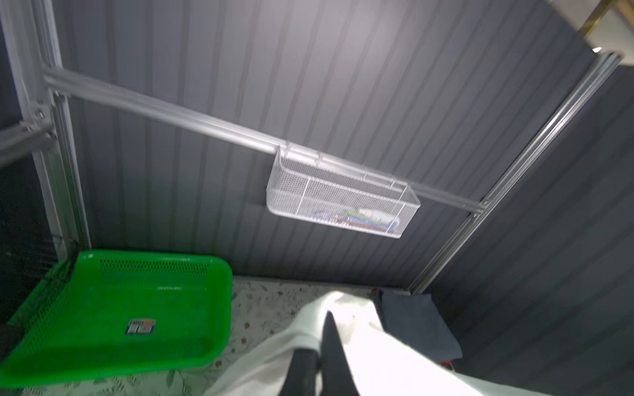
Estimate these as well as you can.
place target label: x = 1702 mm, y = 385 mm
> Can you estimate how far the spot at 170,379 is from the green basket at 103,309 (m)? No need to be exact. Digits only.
0.23
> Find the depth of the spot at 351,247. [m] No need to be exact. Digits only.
0.81
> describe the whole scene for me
A wrist or gripper camera looks into a work area with grey ridged walls and metal rails. A white mesh basket hangs on the back rail, and a bright green basket sits at the left on a patterned surface. White fabric fills the bottom middle in front of the dark gripper tips, with a dark folded-looking item to the right.
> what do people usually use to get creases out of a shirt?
An iron
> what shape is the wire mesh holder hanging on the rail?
It's a long rectangular box shape with an open top.
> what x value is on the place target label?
The x value is 1702 mm.
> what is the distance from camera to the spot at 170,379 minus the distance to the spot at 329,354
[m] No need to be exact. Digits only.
0.42
